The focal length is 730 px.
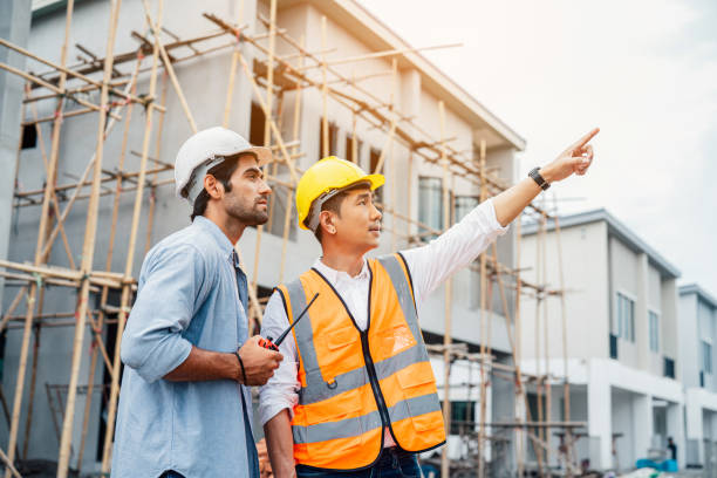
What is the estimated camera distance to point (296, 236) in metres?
13.4

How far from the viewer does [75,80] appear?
539 inches

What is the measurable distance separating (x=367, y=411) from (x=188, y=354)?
0.82 metres

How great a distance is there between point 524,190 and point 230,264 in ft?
4.18

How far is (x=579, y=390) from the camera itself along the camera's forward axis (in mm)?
28078

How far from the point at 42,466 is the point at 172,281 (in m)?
10.6

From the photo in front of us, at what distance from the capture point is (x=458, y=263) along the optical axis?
318 cm

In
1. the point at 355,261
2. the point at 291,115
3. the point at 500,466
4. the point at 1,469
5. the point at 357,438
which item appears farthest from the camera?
the point at 500,466

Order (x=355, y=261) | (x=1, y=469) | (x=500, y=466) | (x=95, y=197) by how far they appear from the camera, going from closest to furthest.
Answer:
(x=355, y=261) → (x=95, y=197) → (x=1, y=469) → (x=500, y=466)

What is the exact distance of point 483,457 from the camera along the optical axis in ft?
57.1

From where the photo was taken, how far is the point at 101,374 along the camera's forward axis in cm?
1248

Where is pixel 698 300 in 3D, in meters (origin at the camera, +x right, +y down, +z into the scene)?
(18.71, 3.38, 39.97)

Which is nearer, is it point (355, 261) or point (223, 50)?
point (355, 261)

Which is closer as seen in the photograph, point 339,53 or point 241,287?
point 241,287

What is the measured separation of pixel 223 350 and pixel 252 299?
24.1 feet

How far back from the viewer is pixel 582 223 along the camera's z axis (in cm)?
2720

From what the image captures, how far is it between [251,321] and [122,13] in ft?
21.8

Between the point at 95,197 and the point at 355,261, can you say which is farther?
the point at 95,197

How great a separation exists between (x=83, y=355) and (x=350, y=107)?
6.54m

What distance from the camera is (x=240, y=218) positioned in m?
2.70

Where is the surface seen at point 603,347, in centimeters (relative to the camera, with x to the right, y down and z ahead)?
(867, 383, 2567)

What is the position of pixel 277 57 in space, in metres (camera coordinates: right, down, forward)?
(-1.31, -2.90, 11.66)

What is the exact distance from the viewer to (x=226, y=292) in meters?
2.50
